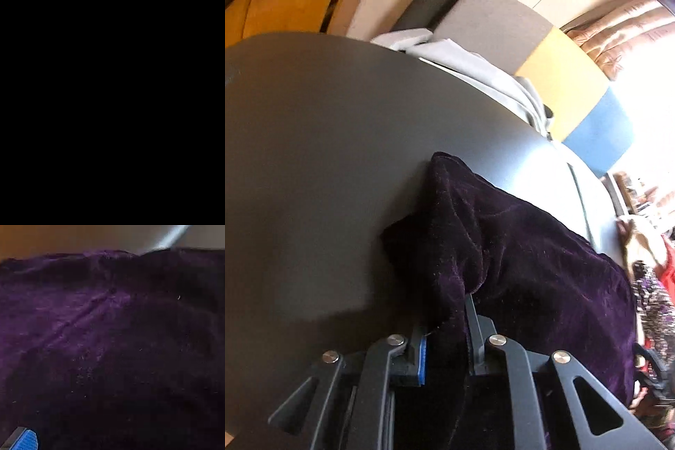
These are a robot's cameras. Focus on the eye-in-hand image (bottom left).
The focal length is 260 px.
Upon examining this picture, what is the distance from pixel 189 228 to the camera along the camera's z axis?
0.30 metres

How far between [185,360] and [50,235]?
42.3 centimetres

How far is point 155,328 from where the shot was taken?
17.8cm

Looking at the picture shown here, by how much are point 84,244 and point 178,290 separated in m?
0.22

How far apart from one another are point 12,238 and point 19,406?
0.55m

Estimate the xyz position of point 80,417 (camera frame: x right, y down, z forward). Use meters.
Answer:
(-0.019, 0.046, 0.145)

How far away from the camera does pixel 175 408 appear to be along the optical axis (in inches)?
5.13

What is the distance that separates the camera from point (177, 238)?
0.959 ft

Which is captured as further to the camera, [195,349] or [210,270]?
[210,270]

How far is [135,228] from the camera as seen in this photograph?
0.35 metres

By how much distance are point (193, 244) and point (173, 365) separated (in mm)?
184

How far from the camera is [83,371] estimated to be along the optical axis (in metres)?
0.17

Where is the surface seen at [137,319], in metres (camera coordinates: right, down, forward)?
(0.019, -0.014, 0.194)

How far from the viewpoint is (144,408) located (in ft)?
0.44

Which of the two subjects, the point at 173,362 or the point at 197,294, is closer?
the point at 173,362

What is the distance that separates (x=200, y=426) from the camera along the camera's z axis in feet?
0.39

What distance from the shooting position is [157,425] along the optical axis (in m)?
0.13

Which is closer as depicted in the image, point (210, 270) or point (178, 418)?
point (178, 418)

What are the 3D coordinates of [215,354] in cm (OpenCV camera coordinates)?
(6.1, 1.0, 14.5)

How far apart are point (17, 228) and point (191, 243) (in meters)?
0.56

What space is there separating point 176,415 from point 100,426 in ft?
0.14
